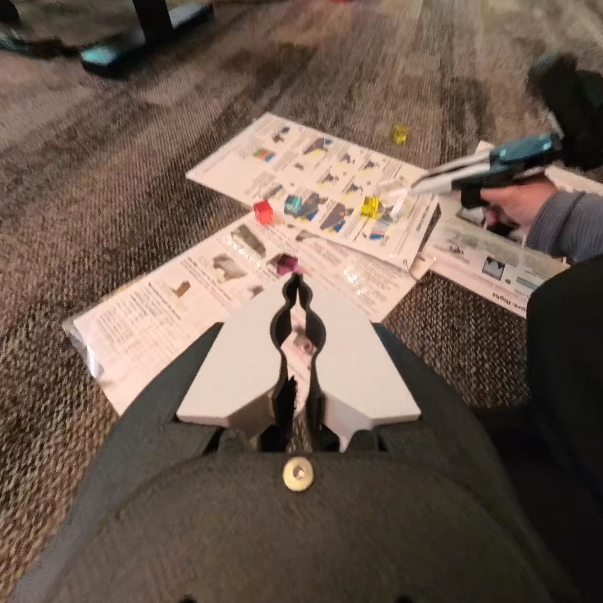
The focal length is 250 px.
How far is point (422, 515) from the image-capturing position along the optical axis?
45mm

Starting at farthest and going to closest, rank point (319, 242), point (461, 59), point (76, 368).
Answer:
point (461, 59), point (319, 242), point (76, 368)

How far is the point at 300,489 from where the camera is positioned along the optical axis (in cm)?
5.1

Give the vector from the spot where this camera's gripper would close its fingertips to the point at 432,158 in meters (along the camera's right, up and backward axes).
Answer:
(0.283, 0.292, -0.393)

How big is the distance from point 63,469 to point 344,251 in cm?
42.2

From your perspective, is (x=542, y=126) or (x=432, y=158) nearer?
(x=432, y=158)

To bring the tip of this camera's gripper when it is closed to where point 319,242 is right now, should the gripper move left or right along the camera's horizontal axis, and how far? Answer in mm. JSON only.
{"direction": "right", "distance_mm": 29}

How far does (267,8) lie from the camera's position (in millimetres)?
985

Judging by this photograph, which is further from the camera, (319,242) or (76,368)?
(319,242)

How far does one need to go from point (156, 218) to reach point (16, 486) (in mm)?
363

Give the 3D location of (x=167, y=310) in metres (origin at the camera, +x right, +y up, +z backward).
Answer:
(-0.180, -0.012, -0.339)

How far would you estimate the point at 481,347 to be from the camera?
1.109 feet

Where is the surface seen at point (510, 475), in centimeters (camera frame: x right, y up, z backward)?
(20.3, -16.8, -24.6)

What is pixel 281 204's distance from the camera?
1.476 ft

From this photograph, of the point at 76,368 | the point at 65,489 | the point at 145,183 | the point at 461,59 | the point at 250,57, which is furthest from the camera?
the point at 461,59

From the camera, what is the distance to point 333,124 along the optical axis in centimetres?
59.3

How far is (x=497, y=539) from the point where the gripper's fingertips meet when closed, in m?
0.127

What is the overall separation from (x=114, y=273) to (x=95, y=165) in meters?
0.270

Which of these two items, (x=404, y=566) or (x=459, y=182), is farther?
(x=459, y=182)

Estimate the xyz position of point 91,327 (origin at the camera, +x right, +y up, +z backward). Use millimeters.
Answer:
(-267, -33, -321)

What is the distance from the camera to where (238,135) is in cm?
54.9

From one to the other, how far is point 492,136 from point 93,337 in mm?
883

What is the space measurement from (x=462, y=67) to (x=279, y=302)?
1.140 meters

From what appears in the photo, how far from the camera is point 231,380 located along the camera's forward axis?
0.074m

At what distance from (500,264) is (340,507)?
1.592 feet

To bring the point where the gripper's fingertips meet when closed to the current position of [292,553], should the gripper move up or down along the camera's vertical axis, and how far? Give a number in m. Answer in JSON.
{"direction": "down", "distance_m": 0.056}

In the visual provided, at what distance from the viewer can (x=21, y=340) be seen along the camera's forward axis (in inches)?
12.15
